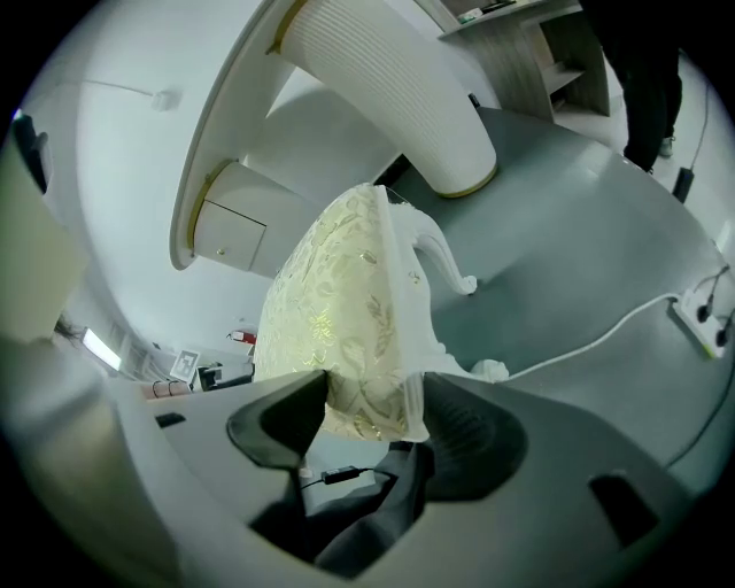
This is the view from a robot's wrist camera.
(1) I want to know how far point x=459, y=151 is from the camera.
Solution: 43.3 cm
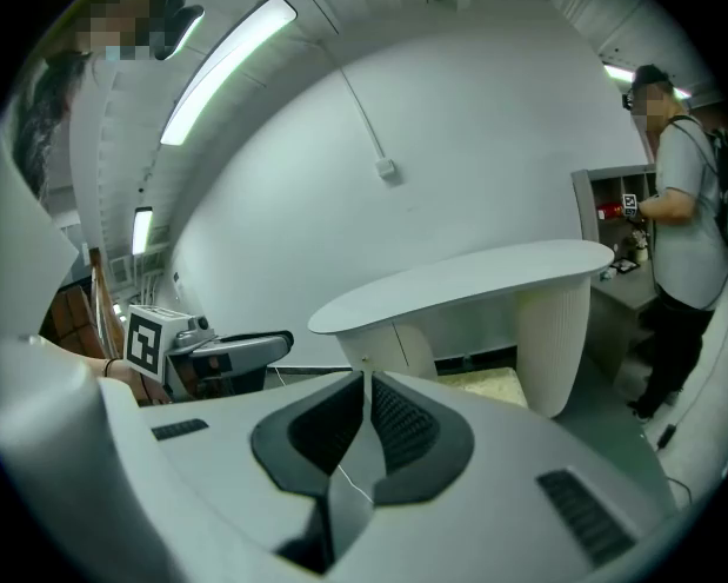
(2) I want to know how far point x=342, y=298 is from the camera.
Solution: 93.9 cm
